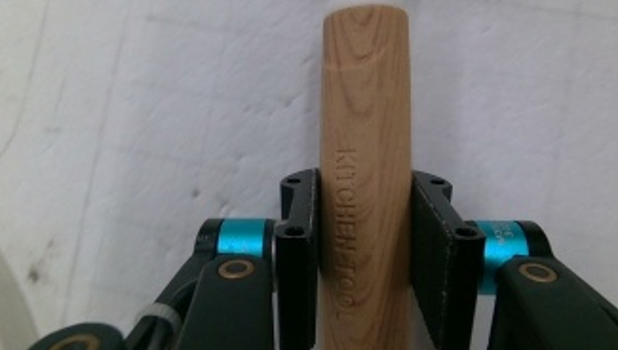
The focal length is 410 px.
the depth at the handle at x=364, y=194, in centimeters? about 8.1cm
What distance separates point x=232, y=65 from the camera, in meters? about 0.118m
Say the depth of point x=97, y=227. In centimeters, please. about 11.7cm
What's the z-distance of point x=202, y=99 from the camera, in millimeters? about 118mm
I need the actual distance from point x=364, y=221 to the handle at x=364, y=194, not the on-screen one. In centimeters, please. about 0.5cm
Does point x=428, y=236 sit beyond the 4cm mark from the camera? yes
